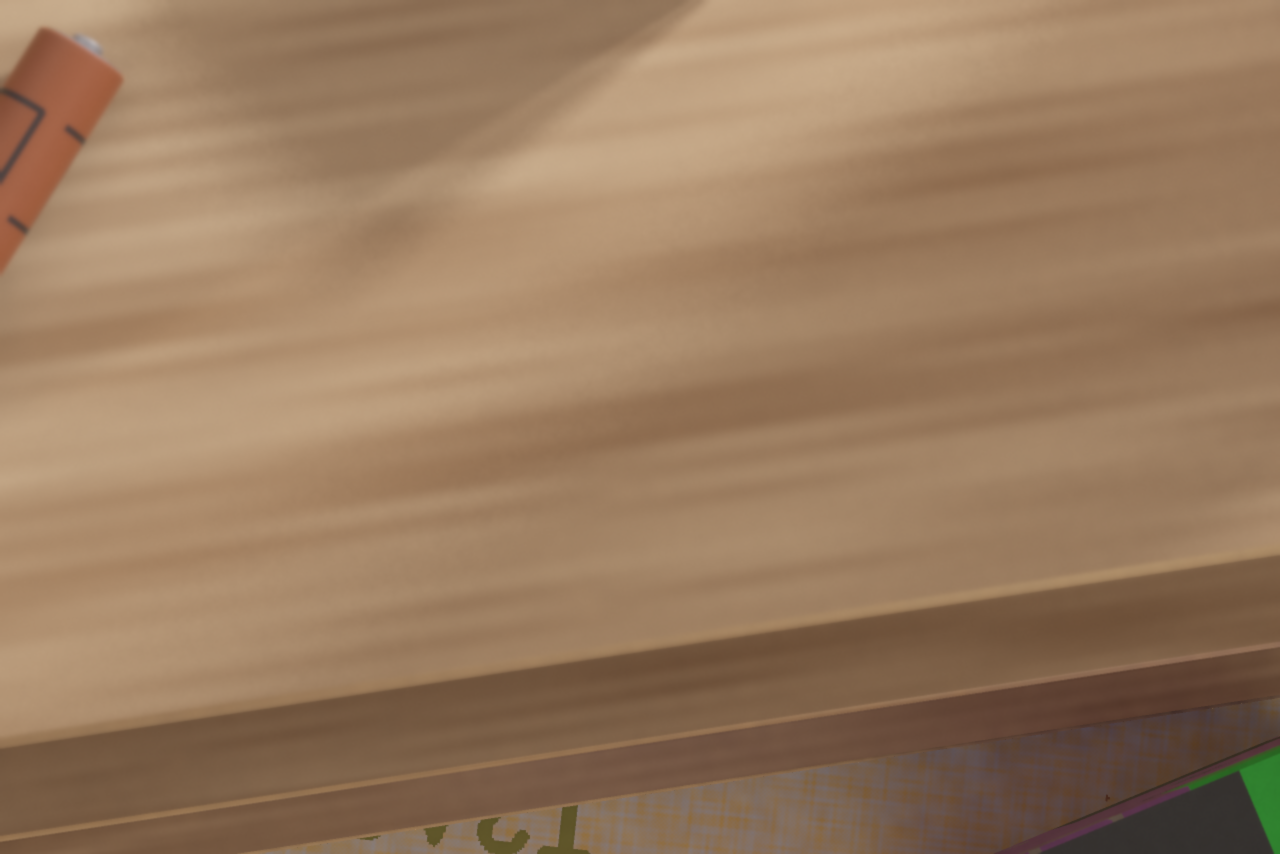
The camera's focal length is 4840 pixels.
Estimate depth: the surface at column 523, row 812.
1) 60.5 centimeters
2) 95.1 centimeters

2

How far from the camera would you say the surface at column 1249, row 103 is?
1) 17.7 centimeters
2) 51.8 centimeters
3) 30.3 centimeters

2

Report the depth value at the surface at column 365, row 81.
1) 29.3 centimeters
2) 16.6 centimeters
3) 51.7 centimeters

3

